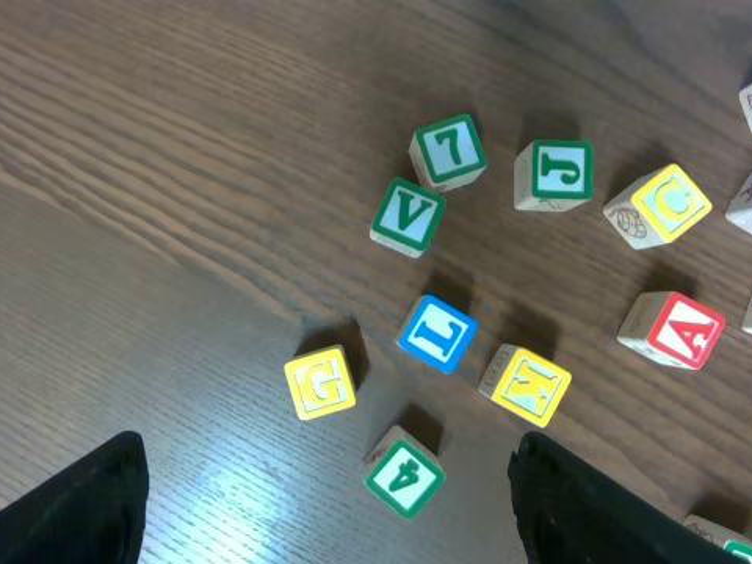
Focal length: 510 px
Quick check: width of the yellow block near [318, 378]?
roughly 3.0 centimetres
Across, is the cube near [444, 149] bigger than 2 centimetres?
yes
